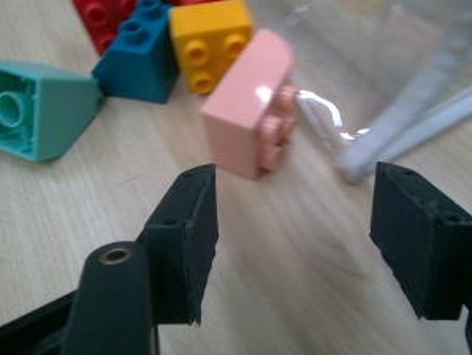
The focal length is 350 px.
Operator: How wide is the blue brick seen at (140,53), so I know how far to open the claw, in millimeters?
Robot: 29 millimetres
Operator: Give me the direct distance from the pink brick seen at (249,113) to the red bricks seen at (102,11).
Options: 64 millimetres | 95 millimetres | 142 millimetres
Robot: 95 millimetres
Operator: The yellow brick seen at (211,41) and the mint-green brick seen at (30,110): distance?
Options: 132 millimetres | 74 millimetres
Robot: 74 millimetres
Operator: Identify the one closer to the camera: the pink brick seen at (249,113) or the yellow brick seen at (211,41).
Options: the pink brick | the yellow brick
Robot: the pink brick
